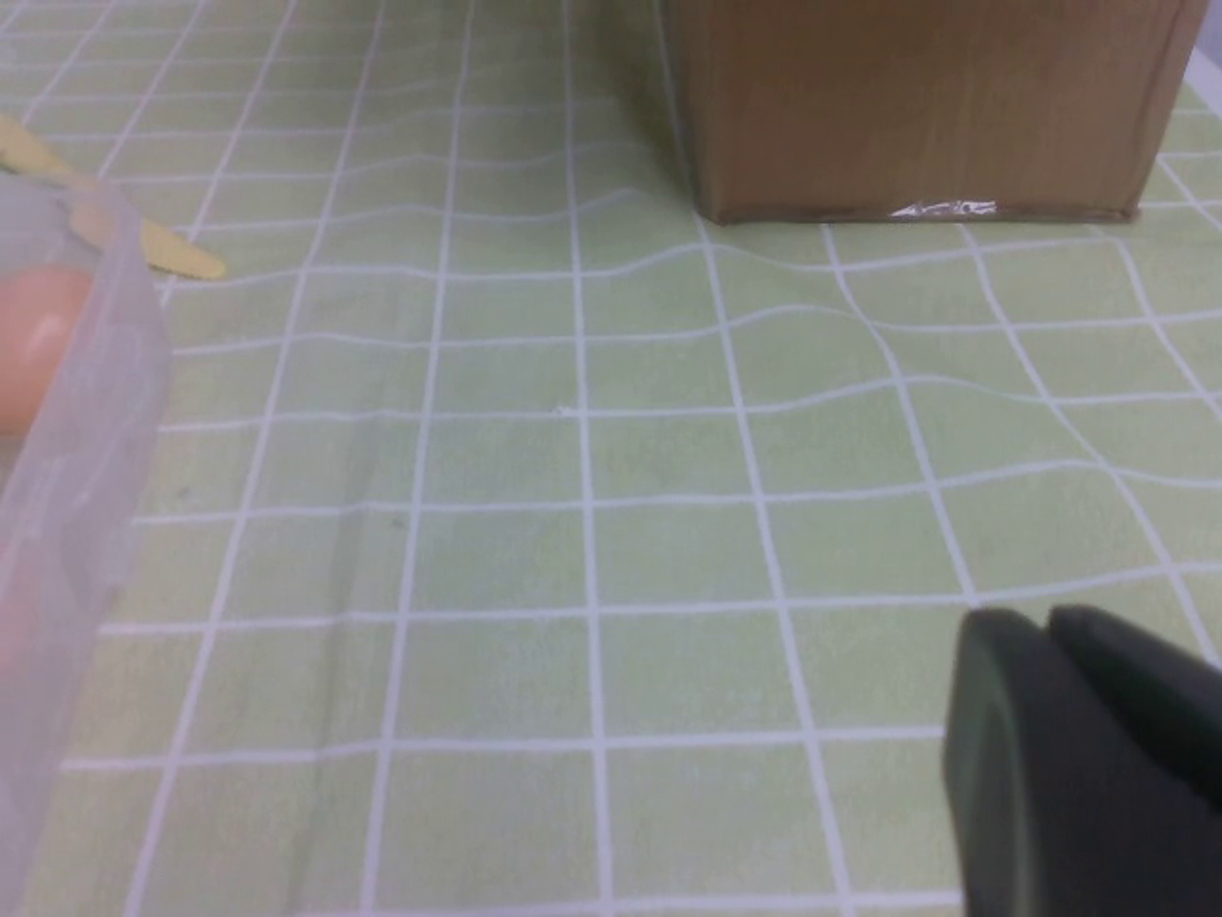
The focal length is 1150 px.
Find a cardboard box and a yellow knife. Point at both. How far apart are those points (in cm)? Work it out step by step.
Cardboard box: pixel (917, 98), depth ≈ 39.9 cm
Yellow knife: pixel (176, 253), depth ≈ 42.5 cm
Offset across the image ≈ 26.8 cm
Depth offset = 42.5 - 39.9 = 2.6 cm
Straight-line distance = sqrt(offset across the image^2 + depth offset^2) = sqrt(26.8^2 + 2.6^2) = 26.9 cm
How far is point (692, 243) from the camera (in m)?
0.425
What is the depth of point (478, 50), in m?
0.557
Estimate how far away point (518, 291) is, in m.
0.407
